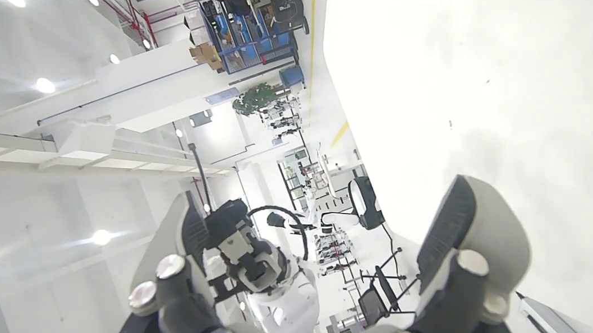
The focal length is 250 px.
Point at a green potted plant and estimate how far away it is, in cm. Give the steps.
Location: (253, 98)
Edge pixels: (235, 111), (273, 87)
Size in pixels = √((273 - 235)² + (111 - 87)²) = 45 px
True size ≈ 113.9 cm
Distance from the camera = focal length · true size / size in pixels = 250 · 113.9 / 45 = 632.8 cm
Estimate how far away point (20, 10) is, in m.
4.69
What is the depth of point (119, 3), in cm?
600.0
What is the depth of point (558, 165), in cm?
18.8
